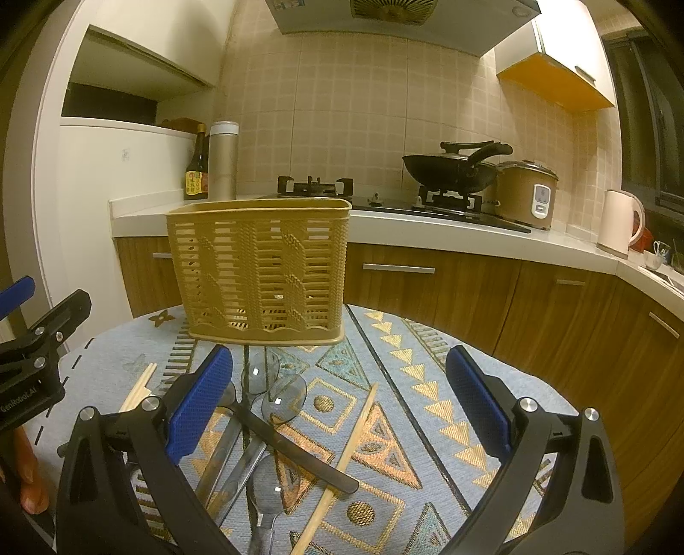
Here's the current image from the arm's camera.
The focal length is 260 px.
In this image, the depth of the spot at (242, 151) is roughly 96 cm.
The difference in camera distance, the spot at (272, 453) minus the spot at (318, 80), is -68 cm.
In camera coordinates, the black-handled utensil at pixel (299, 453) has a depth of 16 cm.
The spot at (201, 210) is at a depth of 28 cm.
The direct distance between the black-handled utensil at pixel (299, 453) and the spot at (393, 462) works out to 7 cm.
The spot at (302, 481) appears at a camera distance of 14 cm.
